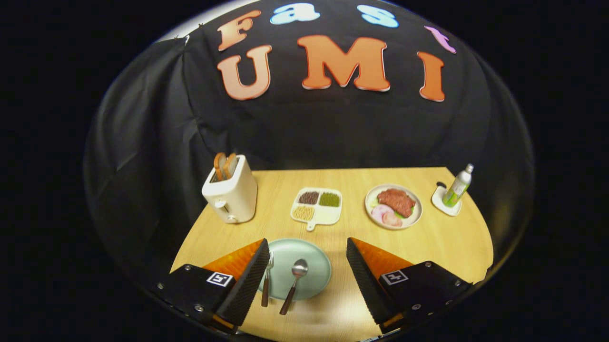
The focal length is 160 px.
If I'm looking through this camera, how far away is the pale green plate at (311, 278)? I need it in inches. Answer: ~11.6 inches
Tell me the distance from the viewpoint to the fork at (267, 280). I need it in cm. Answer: ~28.1 centimeters
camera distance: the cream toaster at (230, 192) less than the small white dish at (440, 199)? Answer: yes
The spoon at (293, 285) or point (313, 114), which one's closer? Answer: the spoon at (293, 285)
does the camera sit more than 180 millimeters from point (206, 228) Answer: yes
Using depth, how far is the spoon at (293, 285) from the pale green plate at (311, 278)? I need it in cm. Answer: ~4.8 centimeters
